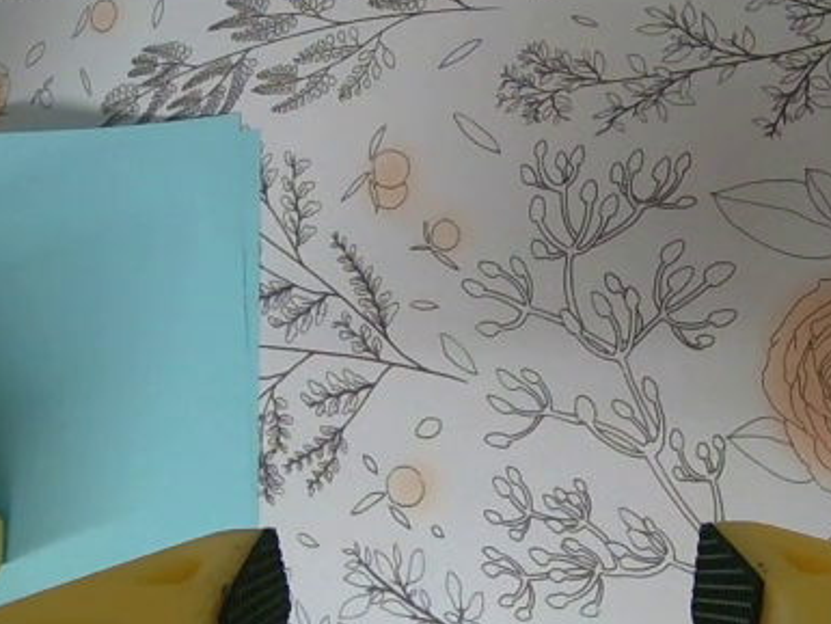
distance from fingertips to the plain blue paper at pixel (93, 255): 152 millimetres
